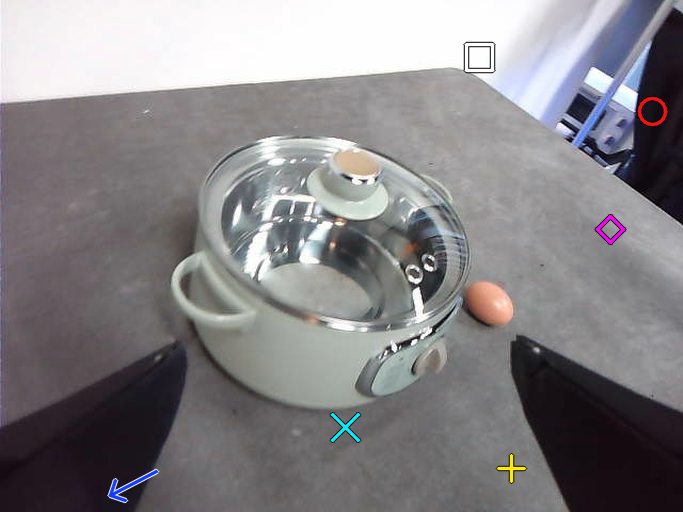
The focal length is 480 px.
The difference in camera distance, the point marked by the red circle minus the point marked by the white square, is 0.227 m.
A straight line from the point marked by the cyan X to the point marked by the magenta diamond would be 0.583 m long.
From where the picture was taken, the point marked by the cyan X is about 0.435 m away.
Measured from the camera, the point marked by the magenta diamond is 0.783 m away.
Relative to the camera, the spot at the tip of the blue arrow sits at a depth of 0.097 m.
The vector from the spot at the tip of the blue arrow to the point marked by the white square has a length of 1.248 m.
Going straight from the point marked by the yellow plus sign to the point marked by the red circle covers 1.340 m.
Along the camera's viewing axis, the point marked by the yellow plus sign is 0.446 m out.
